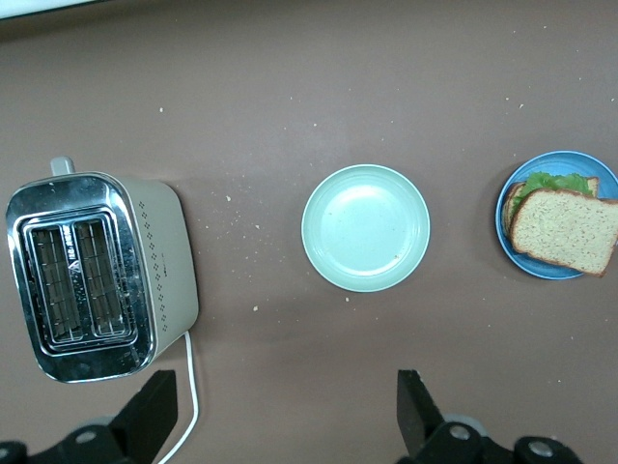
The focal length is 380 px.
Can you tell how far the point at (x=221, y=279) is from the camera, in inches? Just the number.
24.4

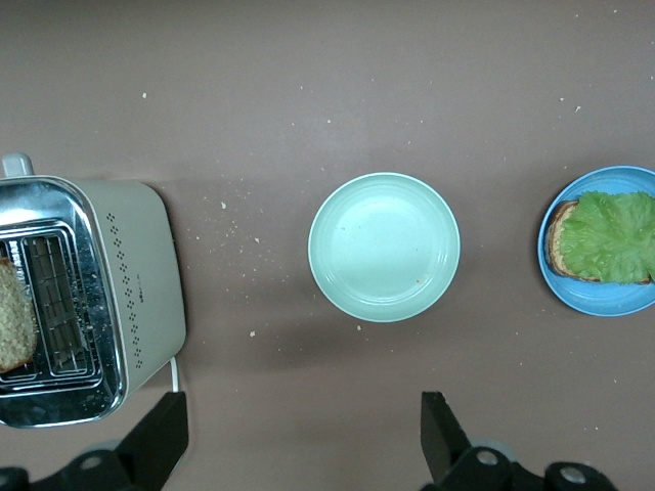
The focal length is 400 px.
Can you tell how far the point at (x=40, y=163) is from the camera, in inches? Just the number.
21.4

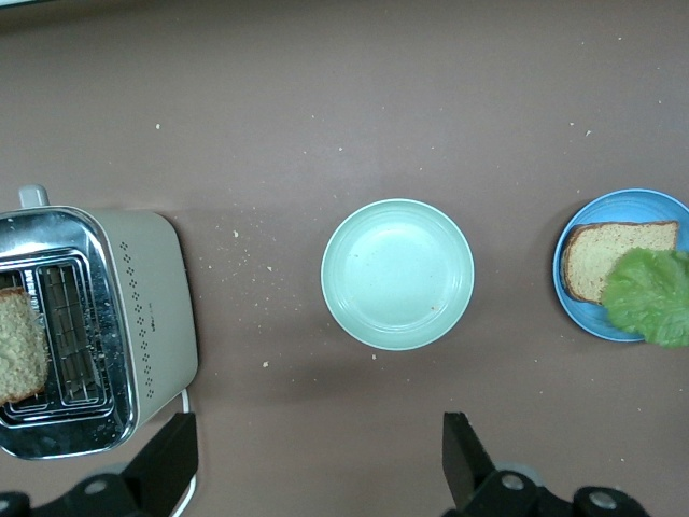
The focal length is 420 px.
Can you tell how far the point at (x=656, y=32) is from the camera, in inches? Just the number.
20.9

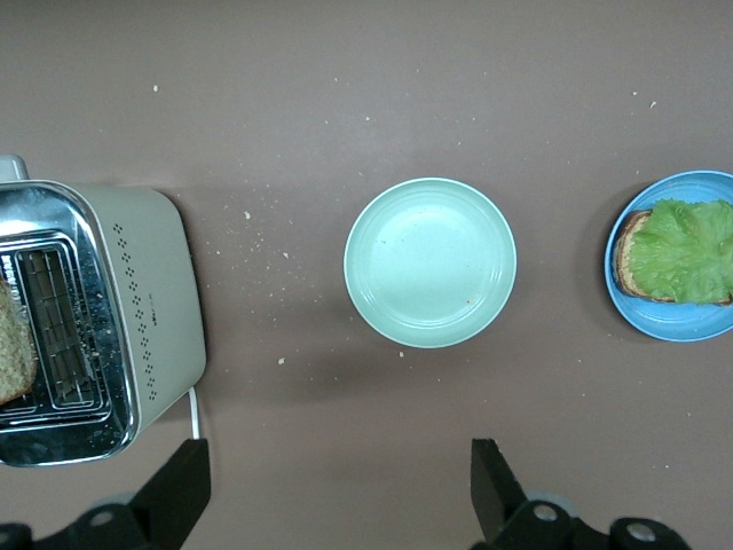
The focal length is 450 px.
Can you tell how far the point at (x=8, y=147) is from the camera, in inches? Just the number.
20.8

